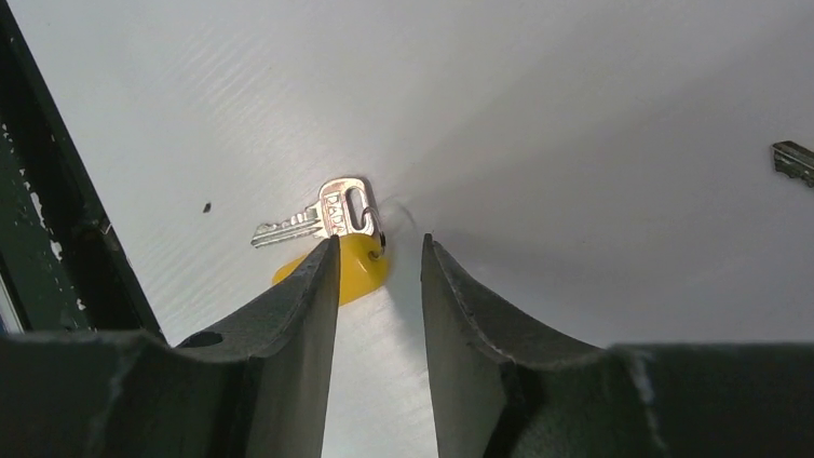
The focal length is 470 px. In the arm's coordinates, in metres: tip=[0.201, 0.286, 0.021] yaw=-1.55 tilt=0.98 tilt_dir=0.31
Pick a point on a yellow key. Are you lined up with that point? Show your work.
Yellow key: pixel (365, 269)
Spot straight below the gripper: (393, 248)
Error right in the image ≈ -0.008 m
Error up in the image ≈ -0.007 m
Image right, in the arm's axes = (cos(yaw), sin(yaw)) = (cos(-1.55), sin(-1.55)) = (0.021, -1.000)
Image up, in the arm's axes = (-sin(yaw), cos(yaw)) = (1.000, 0.021)
Move = error right * image right + error up * image up = -0.008 * (0.021, -1.000) + (-0.007) * (1.000, 0.021) = (-0.007, 0.008) m
Goal = tip + move = (0.201, 0.286) + (-0.007, 0.008) = (0.194, 0.294) m
Distance to move = sqrt((-0.007)^2 + 0.008^2) = 0.011 m
Lined up (within 0.02 m)? 0.011 < 0.02, so yes
